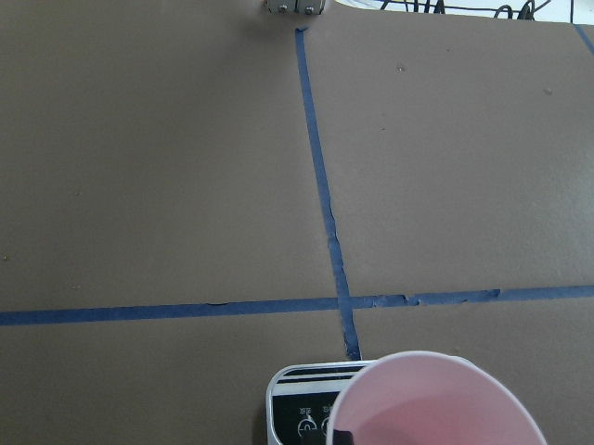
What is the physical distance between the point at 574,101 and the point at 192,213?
1.509ft

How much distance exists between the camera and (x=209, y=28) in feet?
1.621

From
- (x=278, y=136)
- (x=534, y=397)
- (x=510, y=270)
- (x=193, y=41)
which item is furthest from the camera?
(x=193, y=41)

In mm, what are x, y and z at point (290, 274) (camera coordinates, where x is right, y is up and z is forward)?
(-5, -39, 341)

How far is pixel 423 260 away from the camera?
14.28 inches

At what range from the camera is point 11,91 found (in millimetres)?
408

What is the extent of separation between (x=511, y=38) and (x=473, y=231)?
0.330 metres

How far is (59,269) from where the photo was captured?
32.1cm

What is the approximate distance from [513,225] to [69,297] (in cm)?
37.5

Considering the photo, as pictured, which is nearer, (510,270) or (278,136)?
(510,270)

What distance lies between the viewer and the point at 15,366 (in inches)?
11.08

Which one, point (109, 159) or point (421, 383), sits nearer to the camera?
point (421, 383)

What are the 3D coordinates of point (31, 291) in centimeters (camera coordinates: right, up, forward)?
(-19.1, -4.8, 30.9)

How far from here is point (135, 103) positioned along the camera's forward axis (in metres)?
0.419

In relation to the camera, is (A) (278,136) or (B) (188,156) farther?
(A) (278,136)

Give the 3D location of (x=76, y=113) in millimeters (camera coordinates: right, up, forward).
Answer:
(-207, 104, 403)

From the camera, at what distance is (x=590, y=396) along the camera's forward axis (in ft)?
1.040

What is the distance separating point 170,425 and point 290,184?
0.215m

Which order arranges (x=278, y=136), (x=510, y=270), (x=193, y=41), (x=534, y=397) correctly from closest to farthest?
(x=534, y=397) → (x=510, y=270) → (x=278, y=136) → (x=193, y=41)

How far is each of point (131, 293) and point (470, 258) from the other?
10.85 inches

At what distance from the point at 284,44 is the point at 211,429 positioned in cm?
40.4

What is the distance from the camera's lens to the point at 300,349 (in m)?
0.309

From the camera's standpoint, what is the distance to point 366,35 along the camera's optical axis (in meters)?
0.525
